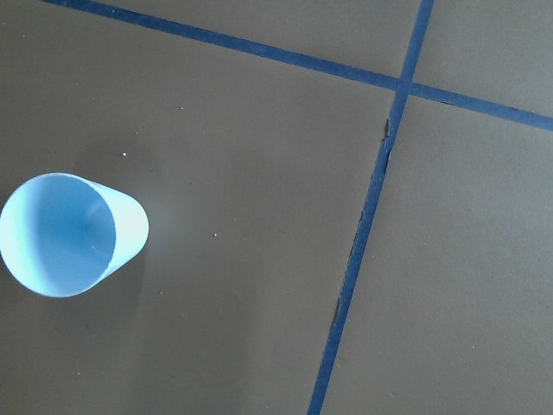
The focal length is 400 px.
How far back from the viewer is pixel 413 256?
0.321m

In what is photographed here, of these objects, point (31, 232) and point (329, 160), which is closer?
point (31, 232)

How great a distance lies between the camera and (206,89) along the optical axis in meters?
0.325

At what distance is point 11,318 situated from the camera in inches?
13.11

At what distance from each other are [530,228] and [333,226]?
15.6 cm

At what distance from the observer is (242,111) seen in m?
0.325

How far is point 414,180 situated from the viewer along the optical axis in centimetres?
32.0

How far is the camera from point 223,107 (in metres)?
0.325

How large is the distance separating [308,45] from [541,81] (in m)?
0.187

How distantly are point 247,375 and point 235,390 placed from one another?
0.62 inches

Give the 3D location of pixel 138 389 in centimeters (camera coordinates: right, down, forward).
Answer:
(-11.5, 15.2, 33.0)

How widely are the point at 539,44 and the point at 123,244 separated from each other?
0.348m

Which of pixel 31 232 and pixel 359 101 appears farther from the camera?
pixel 359 101

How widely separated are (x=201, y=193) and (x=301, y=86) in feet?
0.389

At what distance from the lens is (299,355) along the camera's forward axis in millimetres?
325

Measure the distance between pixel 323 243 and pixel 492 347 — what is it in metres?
0.158

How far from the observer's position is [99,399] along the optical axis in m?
0.331

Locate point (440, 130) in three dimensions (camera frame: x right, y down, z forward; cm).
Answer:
(13.0, -6.1, 31.9)

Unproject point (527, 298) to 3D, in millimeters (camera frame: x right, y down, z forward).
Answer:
(199, 74, 318)

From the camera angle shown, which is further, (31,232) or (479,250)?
(479,250)

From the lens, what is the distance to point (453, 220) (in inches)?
12.57
